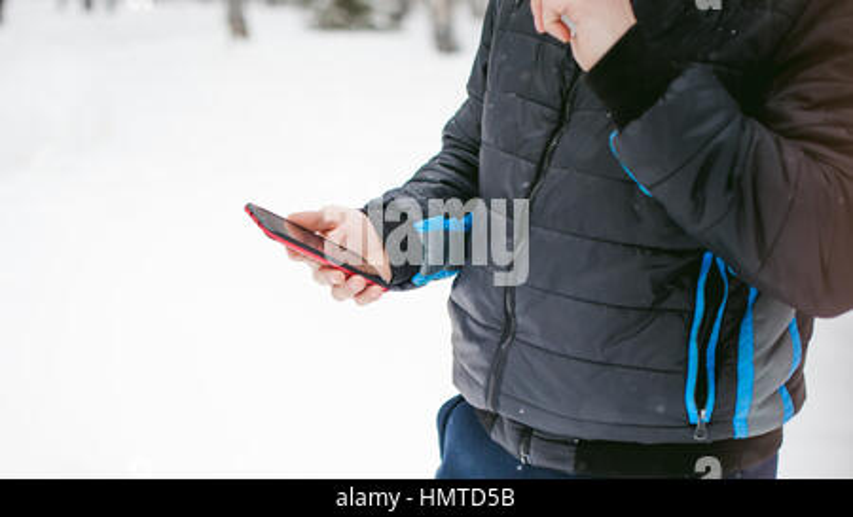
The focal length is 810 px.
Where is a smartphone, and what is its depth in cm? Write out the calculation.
Position in the image: (313, 245)
Edge pixels: (247, 211), (387, 285)
Size in pixels = √((387 - 247)² + (285 - 211)²) = 158 px
Real size ≈ 17.1 cm
Distance from the camera = focal length · real size / size in pixels = 810 · 17.1 / 158 = 87.7 cm
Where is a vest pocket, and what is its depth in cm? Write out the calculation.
Position in the image: (706, 343)
Edge pixels: (696, 438), (713, 256)
Size in pixels = √((713 - 696)² + (438 - 256)²) = 183 px
Real size ≈ 18.5 cm
Distance from the camera = focal length · real size / size in pixels = 810 · 18.5 / 183 = 81.9 cm
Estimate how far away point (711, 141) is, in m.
0.68
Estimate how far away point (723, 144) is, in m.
0.68
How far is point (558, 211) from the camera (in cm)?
85.1
